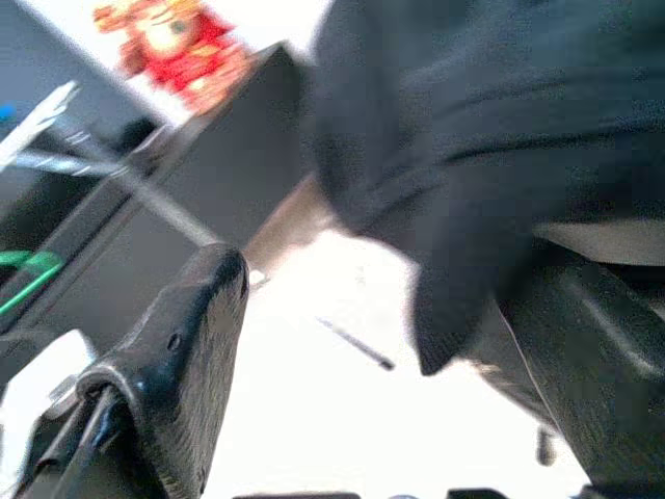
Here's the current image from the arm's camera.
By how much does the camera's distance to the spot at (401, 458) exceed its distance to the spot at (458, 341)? 75 cm
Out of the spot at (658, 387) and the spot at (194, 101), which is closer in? the spot at (658, 387)
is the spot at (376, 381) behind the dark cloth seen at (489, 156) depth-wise yes
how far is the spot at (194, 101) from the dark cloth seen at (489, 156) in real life 133 cm
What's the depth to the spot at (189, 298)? 7 cm
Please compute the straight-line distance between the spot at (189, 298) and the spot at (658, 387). 7 cm
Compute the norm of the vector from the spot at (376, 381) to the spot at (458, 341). 95 cm
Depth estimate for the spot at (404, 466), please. 83 cm
